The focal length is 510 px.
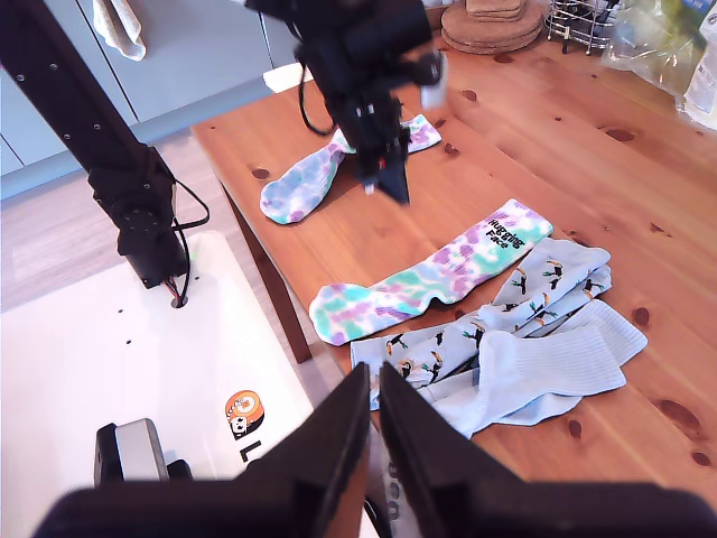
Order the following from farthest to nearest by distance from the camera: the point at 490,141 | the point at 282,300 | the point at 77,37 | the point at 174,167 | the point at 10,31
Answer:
the point at 174,167 → the point at 77,37 → the point at 282,300 → the point at 490,141 → the point at 10,31

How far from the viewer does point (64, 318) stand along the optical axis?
0.589 metres

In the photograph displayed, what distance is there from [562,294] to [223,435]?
1.178 feet

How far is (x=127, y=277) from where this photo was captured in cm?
62.0

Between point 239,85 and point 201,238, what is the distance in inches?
64.69

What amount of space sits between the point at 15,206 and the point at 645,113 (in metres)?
2.140

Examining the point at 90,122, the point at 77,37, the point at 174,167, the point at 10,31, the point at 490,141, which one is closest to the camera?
the point at 10,31

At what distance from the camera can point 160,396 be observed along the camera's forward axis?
50.6 cm

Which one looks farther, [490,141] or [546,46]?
[546,46]

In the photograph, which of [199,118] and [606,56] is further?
[199,118]

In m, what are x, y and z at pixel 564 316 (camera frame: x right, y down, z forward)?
(0.204, 0.046, 0.523)

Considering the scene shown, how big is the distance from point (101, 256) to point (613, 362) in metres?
1.684

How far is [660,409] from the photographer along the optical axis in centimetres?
46.1

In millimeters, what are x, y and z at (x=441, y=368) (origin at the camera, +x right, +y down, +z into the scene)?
(72, 91, 479)

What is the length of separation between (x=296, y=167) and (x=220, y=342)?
278mm

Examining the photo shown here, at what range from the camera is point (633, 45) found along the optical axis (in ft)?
2.578

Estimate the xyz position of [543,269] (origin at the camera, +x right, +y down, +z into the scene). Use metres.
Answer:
(0.195, -0.002, 0.558)

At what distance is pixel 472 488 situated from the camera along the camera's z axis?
0.185ft

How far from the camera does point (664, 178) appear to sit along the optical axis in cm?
65.5

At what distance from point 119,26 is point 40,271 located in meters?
0.878

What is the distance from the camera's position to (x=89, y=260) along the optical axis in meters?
1.717

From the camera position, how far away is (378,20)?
0.427 meters

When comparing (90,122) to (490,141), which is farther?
(490,141)
